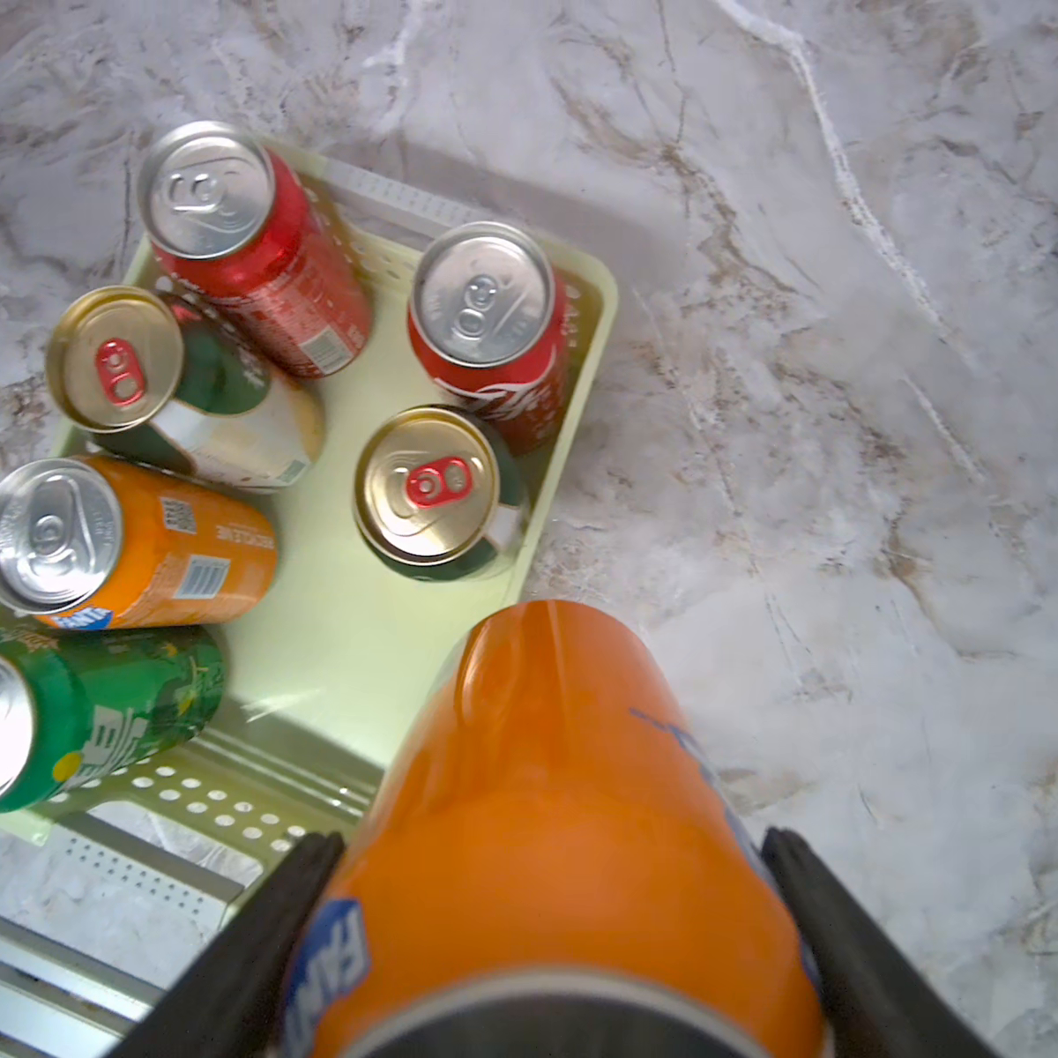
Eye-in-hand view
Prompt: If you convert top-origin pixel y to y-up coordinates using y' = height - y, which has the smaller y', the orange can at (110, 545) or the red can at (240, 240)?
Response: The orange can

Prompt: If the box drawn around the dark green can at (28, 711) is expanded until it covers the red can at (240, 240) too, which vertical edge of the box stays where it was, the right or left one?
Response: Left

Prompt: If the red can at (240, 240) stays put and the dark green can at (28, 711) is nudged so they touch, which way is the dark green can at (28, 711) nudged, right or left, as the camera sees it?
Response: Right

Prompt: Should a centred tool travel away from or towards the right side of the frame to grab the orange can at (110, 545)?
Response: Away from

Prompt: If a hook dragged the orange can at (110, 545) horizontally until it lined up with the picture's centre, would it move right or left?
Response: Right

